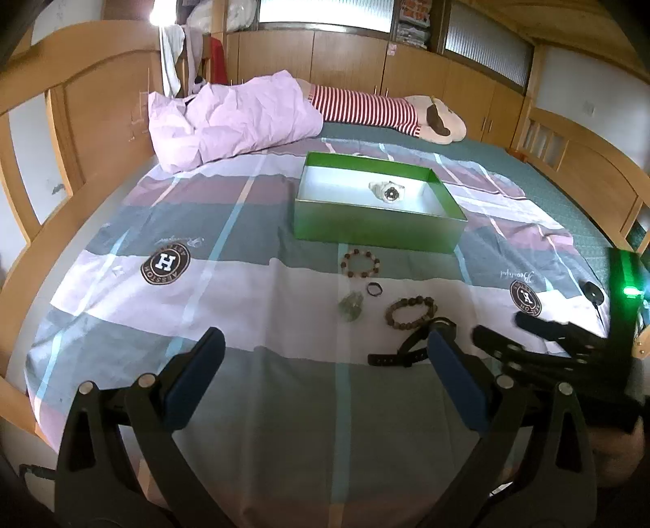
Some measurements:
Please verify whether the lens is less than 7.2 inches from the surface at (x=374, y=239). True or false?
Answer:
False.
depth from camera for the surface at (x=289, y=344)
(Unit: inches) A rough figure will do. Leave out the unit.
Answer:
10
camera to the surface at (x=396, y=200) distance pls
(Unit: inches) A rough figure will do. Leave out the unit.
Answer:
19
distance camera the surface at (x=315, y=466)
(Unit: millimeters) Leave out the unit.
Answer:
163
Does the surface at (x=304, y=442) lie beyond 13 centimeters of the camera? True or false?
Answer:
True.
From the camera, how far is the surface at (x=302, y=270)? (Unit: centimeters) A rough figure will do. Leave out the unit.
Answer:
34
